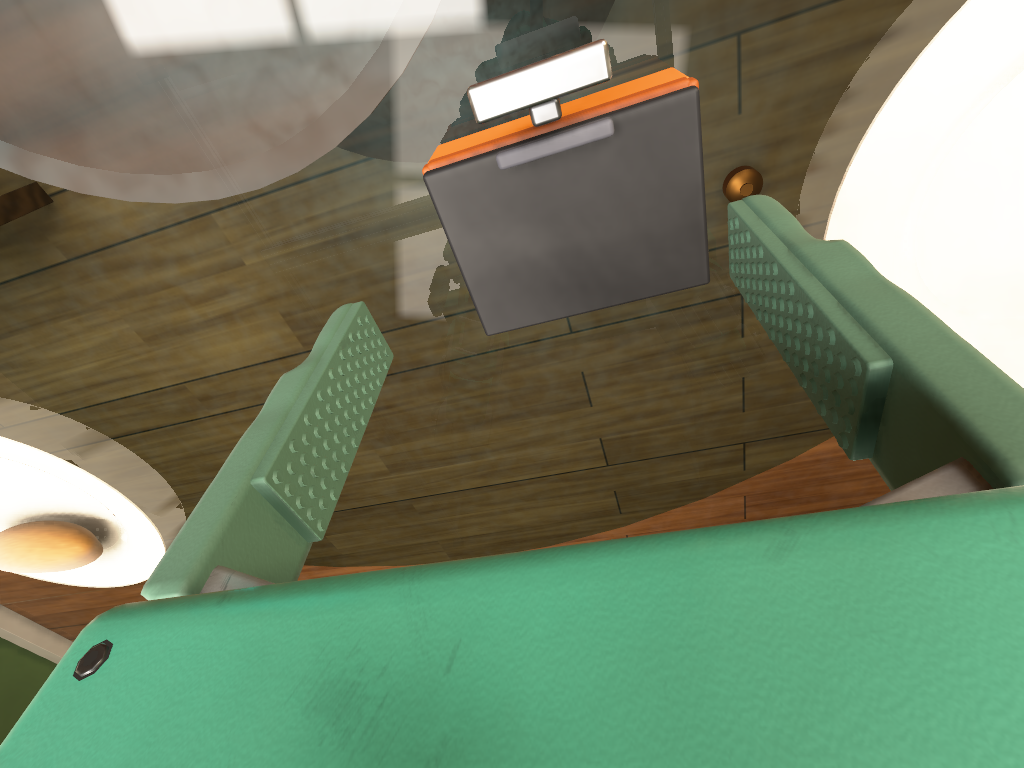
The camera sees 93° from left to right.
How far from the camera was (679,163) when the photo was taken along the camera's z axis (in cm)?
21.0

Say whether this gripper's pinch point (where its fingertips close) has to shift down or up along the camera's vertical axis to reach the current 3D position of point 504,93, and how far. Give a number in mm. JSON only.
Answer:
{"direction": "up", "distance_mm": 78}

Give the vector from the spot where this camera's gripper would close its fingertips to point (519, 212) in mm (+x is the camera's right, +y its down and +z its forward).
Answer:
(-5, -52, 83)

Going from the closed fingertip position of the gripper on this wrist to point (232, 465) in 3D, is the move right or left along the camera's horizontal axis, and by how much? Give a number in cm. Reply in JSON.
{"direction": "left", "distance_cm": 6.6}

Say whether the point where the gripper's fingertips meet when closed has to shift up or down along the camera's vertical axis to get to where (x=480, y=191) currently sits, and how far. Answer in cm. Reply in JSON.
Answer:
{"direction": "up", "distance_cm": 5.9}

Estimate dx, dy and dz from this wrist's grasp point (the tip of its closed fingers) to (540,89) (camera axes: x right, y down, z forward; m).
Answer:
(0.002, -0.079, 0.033)

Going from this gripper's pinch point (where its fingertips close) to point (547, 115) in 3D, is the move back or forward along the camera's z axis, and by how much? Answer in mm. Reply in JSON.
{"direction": "forward", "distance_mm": 43}

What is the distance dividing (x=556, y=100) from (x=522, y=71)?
0.017m

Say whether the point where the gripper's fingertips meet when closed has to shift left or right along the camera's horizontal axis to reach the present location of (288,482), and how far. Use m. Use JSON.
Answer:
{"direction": "left", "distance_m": 0.055}

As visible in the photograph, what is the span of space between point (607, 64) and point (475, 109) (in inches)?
1.94

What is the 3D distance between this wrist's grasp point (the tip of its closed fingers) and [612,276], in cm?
11.3

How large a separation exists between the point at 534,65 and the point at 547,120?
0.020 m

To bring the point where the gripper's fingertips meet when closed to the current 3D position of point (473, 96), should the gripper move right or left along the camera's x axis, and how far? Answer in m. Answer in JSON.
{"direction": "left", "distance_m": 0.022}

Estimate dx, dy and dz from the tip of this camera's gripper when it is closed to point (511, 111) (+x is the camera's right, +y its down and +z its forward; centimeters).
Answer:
(-0.8, -7.3, 3.8)

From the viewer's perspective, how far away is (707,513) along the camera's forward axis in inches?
66.01

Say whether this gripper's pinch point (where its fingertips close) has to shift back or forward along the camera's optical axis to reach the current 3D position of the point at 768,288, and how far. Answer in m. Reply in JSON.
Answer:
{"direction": "back", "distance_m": 0.036}

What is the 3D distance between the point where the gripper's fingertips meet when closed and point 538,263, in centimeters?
10.3

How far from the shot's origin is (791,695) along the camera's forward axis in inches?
1.37

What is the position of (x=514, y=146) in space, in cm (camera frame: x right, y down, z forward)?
(0.1, -10.2, 20.9)

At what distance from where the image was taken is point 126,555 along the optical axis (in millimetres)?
520
